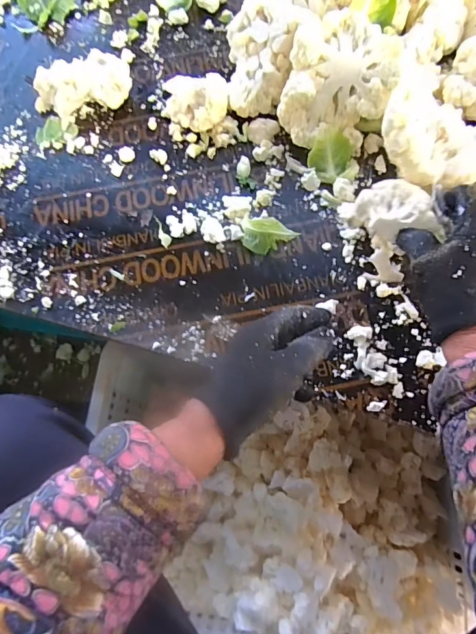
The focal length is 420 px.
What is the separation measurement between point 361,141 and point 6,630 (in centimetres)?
54.0

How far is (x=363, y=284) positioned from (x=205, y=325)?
18.1 centimetres

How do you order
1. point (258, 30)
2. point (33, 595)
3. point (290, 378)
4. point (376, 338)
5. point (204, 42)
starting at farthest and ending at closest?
point (204, 42) → point (258, 30) → point (376, 338) → point (290, 378) → point (33, 595)

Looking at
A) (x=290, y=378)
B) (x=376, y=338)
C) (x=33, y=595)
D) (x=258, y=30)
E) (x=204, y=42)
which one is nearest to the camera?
(x=33, y=595)

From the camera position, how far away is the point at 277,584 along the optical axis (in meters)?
0.512

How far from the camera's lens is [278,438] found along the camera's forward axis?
556 millimetres

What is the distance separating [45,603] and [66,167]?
464 millimetres

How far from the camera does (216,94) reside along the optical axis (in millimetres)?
493

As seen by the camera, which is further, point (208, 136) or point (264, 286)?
point (208, 136)

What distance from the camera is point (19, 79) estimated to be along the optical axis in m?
0.572

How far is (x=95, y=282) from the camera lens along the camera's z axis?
0.479 metres

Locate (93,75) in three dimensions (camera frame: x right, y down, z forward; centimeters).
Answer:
(-17.8, -30.0, 52.1)

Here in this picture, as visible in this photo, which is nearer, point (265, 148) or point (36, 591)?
point (36, 591)

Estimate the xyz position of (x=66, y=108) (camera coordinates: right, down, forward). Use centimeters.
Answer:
(-21.6, -26.3, 52.9)

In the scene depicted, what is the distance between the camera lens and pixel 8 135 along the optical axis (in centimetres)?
53.9

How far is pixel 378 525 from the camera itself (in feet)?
1.886

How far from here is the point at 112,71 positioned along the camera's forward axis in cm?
52.7

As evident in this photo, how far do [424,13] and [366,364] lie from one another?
42.6 cm

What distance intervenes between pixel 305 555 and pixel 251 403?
0.326 meters

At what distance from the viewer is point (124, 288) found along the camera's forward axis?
47.4 cm

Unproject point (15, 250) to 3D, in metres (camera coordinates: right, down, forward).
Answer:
(-0.259, -0.078, 0.490)

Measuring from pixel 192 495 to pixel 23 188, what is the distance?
430 mm

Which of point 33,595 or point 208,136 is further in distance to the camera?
point 208,136
